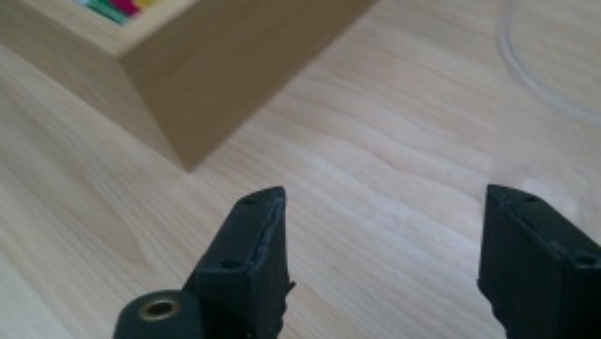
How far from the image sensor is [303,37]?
252 millimetres

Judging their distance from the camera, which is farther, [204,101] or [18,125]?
[18,125]

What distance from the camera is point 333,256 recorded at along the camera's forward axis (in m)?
0.196

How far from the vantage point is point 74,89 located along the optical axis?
26.8 centimetres

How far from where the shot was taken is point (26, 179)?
0.249m

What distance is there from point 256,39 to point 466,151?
0.113 m

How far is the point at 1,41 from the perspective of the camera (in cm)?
31.9

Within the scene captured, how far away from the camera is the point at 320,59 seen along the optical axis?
10.58 inches

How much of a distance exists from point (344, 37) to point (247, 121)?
80 mm

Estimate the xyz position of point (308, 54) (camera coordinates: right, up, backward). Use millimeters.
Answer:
(5, 64, -263)

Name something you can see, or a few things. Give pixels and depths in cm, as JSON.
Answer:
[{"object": "cup", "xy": [559, 146], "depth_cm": 20.9}]

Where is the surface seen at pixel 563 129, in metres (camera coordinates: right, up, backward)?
(0.127, 0.019, -0.215)

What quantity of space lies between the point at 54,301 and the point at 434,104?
0.648ft

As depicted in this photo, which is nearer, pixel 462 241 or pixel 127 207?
pixel 462 241

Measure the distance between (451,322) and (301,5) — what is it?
0.166 meters

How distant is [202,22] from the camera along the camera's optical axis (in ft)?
0.649

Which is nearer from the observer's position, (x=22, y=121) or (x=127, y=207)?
(x=127, y=207)

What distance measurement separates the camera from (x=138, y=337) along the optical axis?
0.204ft
